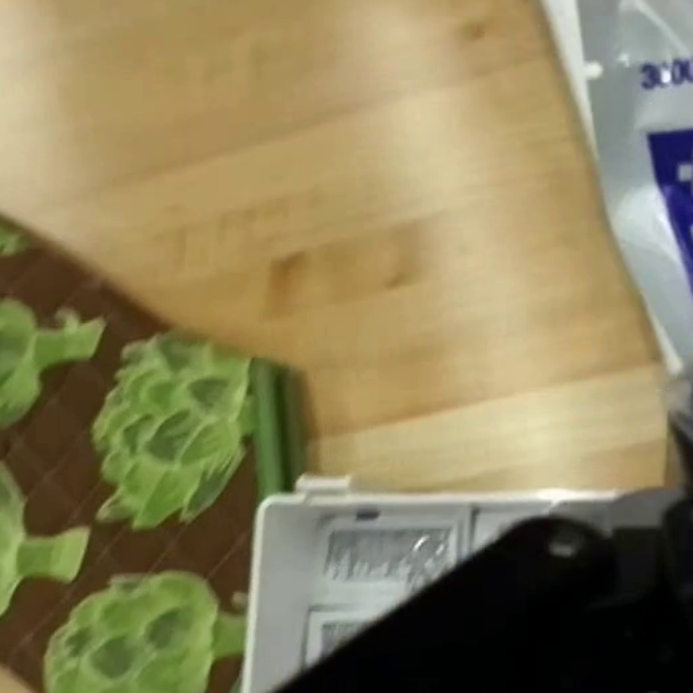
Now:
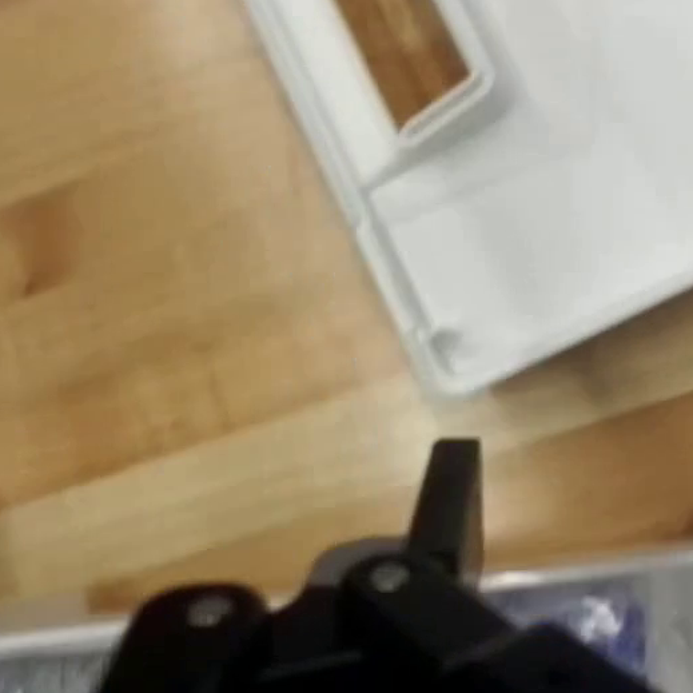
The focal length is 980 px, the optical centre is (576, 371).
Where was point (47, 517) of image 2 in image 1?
[381, 438]
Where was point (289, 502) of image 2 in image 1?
[548, 448]
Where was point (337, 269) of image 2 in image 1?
[605, 291]
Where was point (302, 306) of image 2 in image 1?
[577, 314]
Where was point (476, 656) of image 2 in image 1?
on the gripper
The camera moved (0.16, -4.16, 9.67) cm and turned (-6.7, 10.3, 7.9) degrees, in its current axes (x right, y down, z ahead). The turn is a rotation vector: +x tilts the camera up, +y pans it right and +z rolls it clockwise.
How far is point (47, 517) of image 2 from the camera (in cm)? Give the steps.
In image 1: (381, 438)
Lens distortion: small
Corrected for the turn = (381, 438) rotated by (6.7, -10.3, -7.9) degrees = (194, 364)
Disparity in y = 364 - 517 = -153 px
Pixels from centre = 364 - 371 = -7 px
Depth = (focal length * move down - pixels from centre * move ahead) / disparity = (980 * (-4.16) - (-7) * 9.67) / (-153) = (-4076.8 - (-67.69)) / (-153) = -4009.11 / (-153) = 26.2 cm
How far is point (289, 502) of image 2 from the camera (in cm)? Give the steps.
In image 1: (548, 448)
Lens distortion: small
Corrected for the turn = (548, 448) rotated by (6.7, -10.3, -7.9) degrees = (373, 349)
Disparity in y = 349 - 502 = -153 px
Pixels from centre = 349 - 371 = -22 px
Depth = (focal length * move down - pixels from centre * move ahead) / disparity = (980 * (-4.16) - (-22) * 9.67) / (-153) = (-4076.8 - (-212.74)) / (-153) = -3864.06 / (-153) = 25.3 cm
